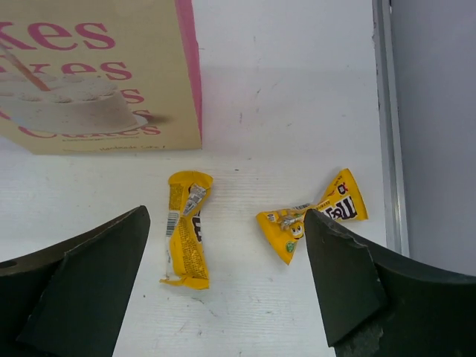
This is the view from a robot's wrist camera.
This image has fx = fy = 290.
In this wrist-cam shot, is the yellow packet seen at (190, 186) on the left or the right side of the fingers?
left
Looking down the gripper's axis, how far ahead of the tips is the yellow packet seen at (190, 186)? Report lengths in cm. Number only.
12.8
